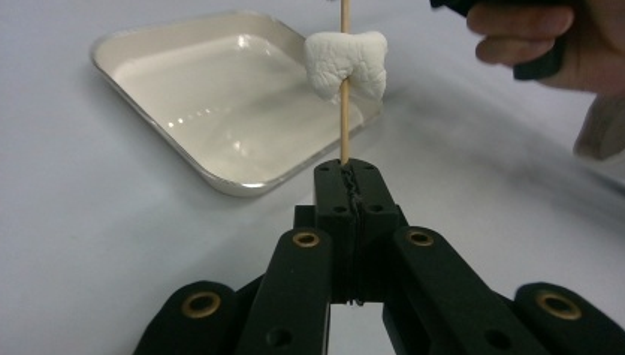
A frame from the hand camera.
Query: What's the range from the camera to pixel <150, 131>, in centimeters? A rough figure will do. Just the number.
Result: 19
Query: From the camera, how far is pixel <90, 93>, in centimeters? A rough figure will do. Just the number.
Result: 19
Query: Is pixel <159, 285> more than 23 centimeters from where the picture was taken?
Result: no
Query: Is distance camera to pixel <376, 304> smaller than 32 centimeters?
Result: yes
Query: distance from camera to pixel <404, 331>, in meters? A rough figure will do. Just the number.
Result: 0.07
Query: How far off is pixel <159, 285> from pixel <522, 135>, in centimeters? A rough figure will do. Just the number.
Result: 32
